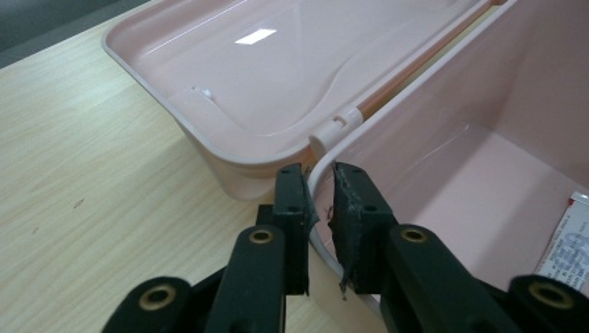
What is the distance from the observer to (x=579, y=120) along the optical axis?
0.20 m

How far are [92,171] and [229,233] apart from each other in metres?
0.13

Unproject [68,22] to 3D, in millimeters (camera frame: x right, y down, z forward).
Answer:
(-1001, -639, 1325)

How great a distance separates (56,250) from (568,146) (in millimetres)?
378

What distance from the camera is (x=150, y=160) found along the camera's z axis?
0.827 feet

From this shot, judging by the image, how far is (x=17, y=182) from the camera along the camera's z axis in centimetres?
24.6

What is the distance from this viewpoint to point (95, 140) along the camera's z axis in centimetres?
26.3

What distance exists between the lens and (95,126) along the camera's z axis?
0.890 ft

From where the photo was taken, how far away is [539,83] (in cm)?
20.4

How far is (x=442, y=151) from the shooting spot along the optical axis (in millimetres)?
238

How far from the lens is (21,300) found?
0.660 feet

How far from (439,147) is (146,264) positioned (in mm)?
236

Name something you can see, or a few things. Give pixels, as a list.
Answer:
- hinge (335, 128)

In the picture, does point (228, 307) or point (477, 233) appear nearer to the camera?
point (228, 307)

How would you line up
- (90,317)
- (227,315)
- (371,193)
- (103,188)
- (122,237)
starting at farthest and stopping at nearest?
(103,188)
(122,237)
(90,317)
(371,193)
(227,315)

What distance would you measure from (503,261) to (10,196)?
371 millimetres

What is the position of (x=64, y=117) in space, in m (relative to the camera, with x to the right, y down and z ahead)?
(-0.214, -0.046, 0.278)

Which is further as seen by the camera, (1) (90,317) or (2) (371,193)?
(1) (90,317)
